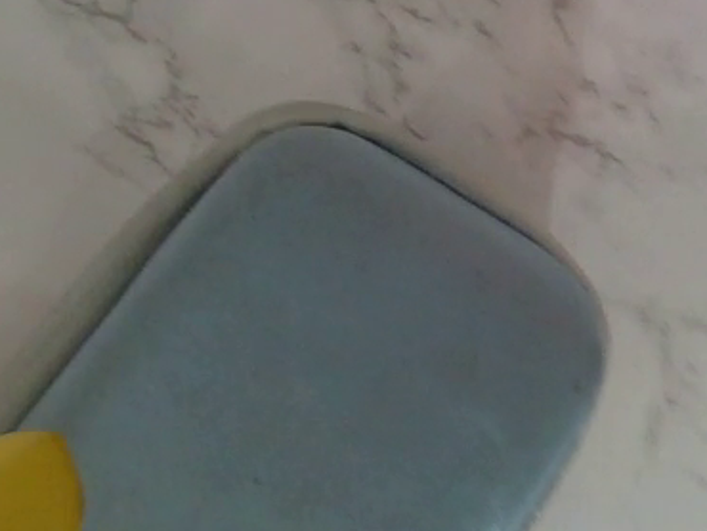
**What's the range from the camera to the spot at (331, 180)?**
117 millimeters

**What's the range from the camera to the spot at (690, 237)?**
146 millimeters

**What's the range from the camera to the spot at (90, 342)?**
124 millimeters

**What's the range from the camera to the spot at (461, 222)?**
117 millimeters

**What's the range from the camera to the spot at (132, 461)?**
117 millimeters

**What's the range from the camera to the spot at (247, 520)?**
115 millimeters

